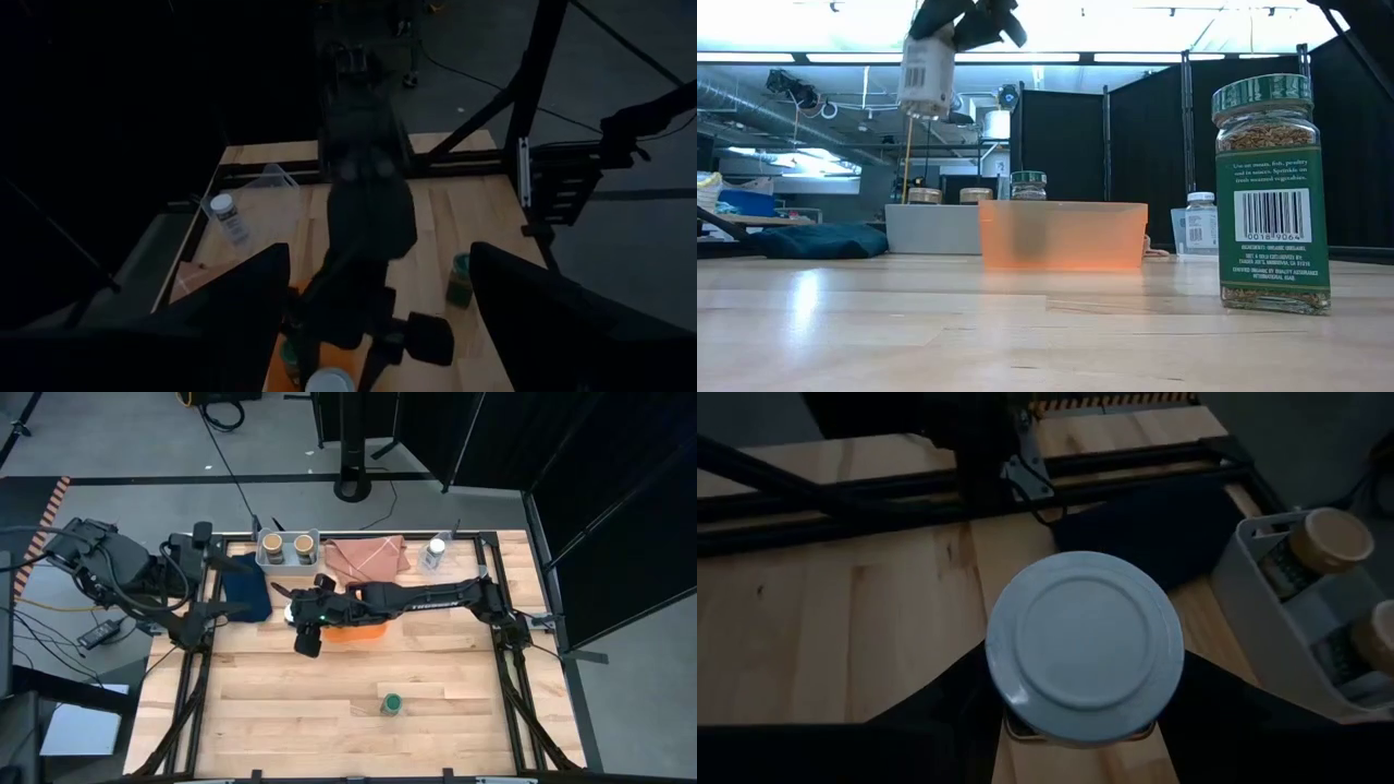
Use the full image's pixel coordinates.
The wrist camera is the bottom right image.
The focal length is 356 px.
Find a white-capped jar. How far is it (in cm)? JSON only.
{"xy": [1085, 645], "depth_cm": 7.9}
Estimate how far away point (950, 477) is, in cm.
45.8
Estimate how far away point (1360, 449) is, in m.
1.954
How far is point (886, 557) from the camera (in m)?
0.408
